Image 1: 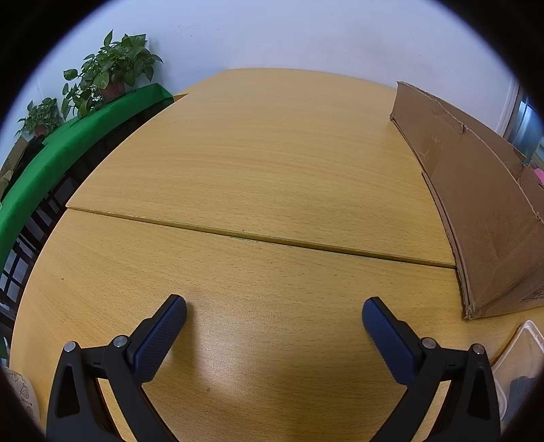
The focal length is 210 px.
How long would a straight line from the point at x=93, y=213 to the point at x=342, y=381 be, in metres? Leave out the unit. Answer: 0.264
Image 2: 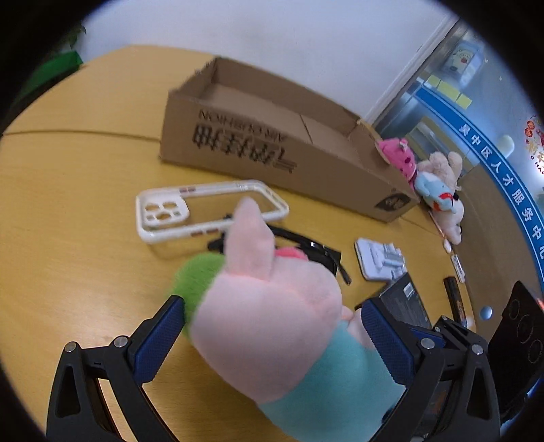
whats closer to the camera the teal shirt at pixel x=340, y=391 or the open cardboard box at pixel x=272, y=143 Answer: teal shirt
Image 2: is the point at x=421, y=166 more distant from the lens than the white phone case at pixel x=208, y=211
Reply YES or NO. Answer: YES
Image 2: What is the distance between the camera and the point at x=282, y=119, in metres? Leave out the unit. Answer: 0.416
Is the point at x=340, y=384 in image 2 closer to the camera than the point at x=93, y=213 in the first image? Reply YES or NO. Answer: YES
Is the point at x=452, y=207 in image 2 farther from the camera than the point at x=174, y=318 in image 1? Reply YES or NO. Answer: YES
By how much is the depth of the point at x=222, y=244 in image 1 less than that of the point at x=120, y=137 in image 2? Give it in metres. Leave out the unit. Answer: 0.065
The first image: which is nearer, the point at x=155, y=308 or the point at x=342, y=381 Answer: point at x=342, y=381
